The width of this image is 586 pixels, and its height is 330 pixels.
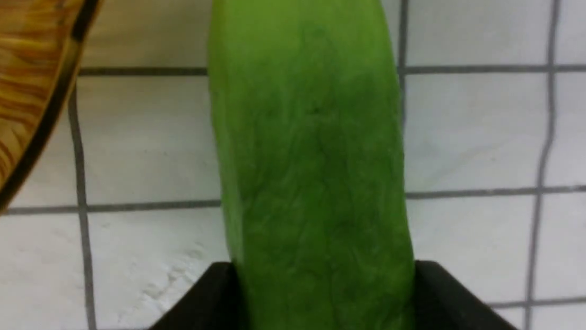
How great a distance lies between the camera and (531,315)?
0.170 m

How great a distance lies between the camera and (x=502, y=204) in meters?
0.161

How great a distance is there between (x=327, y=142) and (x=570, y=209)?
0.361 feet

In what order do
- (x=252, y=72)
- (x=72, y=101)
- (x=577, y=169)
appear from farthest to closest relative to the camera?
(x=577, y=169) → (x=72, y=101) → (x=252, y=72)

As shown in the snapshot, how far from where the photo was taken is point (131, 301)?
0.498 ft

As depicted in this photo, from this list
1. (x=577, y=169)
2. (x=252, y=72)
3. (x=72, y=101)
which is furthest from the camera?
(x=577, y=169)

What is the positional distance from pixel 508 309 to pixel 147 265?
0.124 meters

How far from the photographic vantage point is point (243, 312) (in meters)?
0.108

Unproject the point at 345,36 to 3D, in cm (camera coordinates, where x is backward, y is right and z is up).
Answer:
(-10.4, 1.1, 2.8)

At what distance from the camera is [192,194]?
14.8cm

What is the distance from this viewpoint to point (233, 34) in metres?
0.101

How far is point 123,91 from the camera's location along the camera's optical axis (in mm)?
142

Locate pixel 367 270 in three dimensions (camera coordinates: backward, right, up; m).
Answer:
(-0.105, 0.016, -0.023)

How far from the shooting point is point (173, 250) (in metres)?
0.150

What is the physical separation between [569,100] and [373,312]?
0.344ft

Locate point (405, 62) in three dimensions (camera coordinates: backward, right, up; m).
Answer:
(-0.149, 0.035, 0.032)

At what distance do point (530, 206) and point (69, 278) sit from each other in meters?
0.151

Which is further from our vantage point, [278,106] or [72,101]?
[72,101]

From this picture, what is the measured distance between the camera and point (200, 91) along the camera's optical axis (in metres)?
0.144

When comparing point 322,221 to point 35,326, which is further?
point 35,326

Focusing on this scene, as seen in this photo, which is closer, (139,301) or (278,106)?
(278,106)

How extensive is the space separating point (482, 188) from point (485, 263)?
0.027m

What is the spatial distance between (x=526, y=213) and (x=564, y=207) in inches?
0.55
